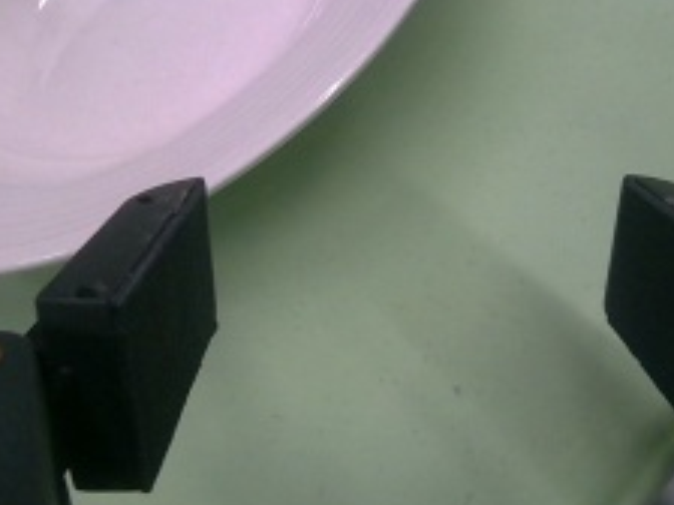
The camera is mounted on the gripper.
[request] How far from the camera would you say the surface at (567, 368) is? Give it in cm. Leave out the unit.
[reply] 12.5
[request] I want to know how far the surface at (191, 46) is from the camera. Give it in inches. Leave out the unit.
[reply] 8.4
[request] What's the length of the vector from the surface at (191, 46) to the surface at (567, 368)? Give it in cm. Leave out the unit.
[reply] 15.5
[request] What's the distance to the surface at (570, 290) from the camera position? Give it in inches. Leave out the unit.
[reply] 5.2
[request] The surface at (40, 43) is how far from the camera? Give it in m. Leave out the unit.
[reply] 0.238
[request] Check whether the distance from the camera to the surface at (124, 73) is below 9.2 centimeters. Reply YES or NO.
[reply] NO
